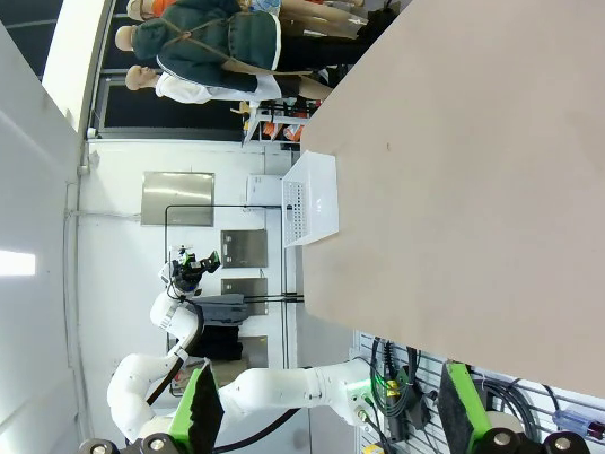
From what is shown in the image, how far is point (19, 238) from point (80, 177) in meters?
1.522

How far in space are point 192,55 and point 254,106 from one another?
3.934ft

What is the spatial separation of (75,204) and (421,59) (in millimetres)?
3941

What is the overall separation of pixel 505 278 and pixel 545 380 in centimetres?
13.1

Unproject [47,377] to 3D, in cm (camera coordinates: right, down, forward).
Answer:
(-219.5, 124.5, 286.6)

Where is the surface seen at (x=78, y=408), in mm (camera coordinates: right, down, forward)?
(-2304, 1795, 3449)

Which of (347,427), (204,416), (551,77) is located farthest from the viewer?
(347,427)

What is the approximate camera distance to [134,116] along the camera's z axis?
13.403ft

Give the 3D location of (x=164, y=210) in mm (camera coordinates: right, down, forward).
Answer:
(-1426, -178, 4072)

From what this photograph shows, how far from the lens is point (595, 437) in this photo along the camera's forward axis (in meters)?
0.390

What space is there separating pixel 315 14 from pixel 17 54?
1.942m

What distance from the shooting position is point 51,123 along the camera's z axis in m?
2.880

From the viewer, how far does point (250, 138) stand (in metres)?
3.603

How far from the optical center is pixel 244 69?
2112 mm

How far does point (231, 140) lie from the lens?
435.3 cm

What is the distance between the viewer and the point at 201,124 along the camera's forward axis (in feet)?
13.972

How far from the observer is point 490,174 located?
0.471m

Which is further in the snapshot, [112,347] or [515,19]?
[112,347]

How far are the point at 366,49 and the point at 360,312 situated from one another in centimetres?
184.9

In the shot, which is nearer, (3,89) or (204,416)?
(204,416)

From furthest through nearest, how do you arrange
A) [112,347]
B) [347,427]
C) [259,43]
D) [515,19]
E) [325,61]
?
[112,347], [347,427], [325,61], [259,43], [515,19]

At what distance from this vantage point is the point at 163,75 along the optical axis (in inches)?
90.23

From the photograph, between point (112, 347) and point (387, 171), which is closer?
point (387, 171)
